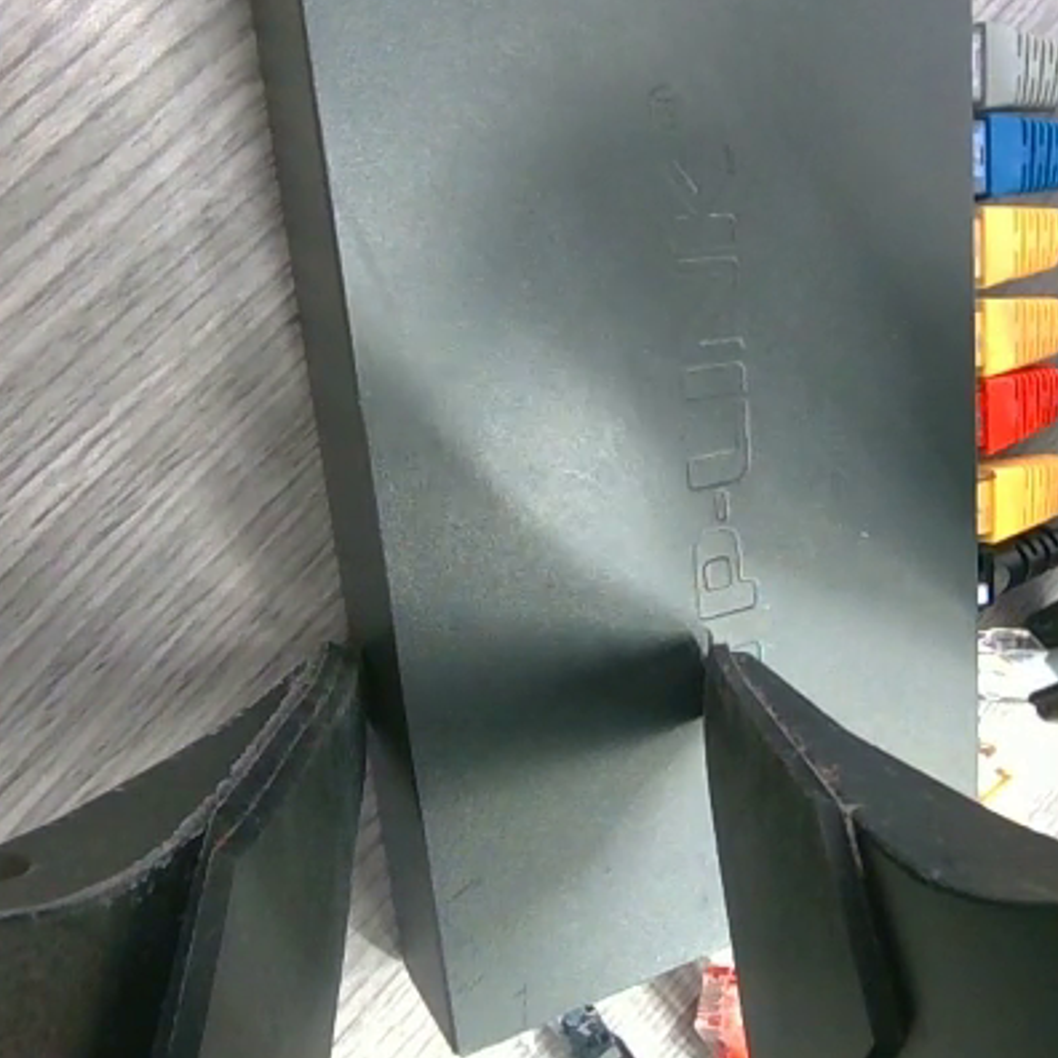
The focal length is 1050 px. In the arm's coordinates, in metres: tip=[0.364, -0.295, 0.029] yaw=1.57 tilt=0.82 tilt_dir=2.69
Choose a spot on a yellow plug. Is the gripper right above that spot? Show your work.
Yellow plug: pixel (1019, 495)
Where the gripper would land: (537, 668)
Gap right in the image ~ 0.092 m
Gap up in the image ~ 0.020 m
Image right, in the arm's axes = (cos(yaw), sin(yaw)) = (cos(1.57), sin(1.57)) = (0.001, 1.000)
Image up, in the arm's axes = (-sin(yaw), cos(yaw)) = (-1.000, 0.001)
Move = gap right * image right + gap up * image up = 0.092 * (0.001, 1.000) + 0.020 * (-1.000, 0.001) = (-0.020, 0.092) m
Target = tip + move = (0.364, -0.295) + (-0.020, 0.092) = (0.344, -0.203) m
Length of the move = sqrt((-0.020)**2 + 0.092**2) = 0.094 m
Lined up (within 0.02 m)? 0.094 >= 0.02, so no
